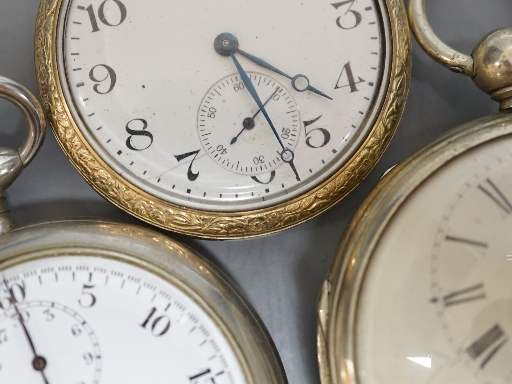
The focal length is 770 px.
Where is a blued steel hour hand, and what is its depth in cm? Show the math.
Pixel: (294, 79)
Edges: (236, 50), (332, 99)
Size in pixels = sqrt((332 - 236)**2 + (99 - 50)**2) = 108 px
Physical size ~ 1.4 cm
Distance = focal length * physical size / size in pixels = 770 * 1.4 / 108 = 10.0 cm
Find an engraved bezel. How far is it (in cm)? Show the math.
Pixel: (197, 215)
Edges: (36, 34), (398, 116)
Size in pixels = sqrt((398 - 36)**2 + (116 - 34)**2) = 371 px
Physical size ~ 5.0 cm
Distance = focal length * physical size / size in pixels = 770 * 5.0 / 371 = 10.4 cm
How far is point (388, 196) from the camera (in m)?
0.10
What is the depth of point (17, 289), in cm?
9.7
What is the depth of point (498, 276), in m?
0.09
